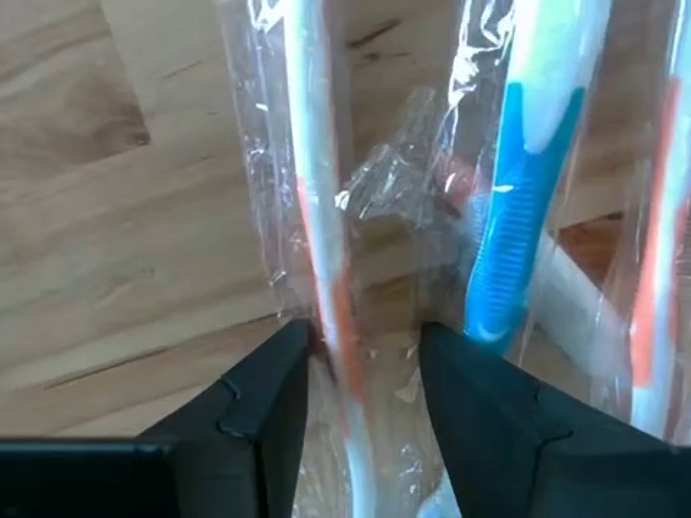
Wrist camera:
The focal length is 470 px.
Q1. What distance is pixel (x=38, y=288) from the camera at?
(1) 19.1cm (2) 5.3cm (3) 10.1cm
A1. 3

Q2. Checking: how far is the orange-striped toothbrush seen at (x=320, y=216) from my camera right now?
(1) 9.7cm (2) 5.8cm
A2. 1

Q3. From where this photo was taken, how far away is pixel (x=292, y=32)?
(1) 9.0cm (2) 4.9cm (3) 16.5cm
A3. 1

Q4. Let me check the distance from pixel (x=347, y=451) to the orange-striped toothbrush seen at (x=320, y=216).
(1) 5.8cm (2) 3.0cm (3) 1.6cm (4) 0.8cm
A4. 1

Q5. Now find how far pixel (x=307, y=330) is from pixel (x=292, y=32).
(1) 2.9cm (2) 5.9cm
A5. 2

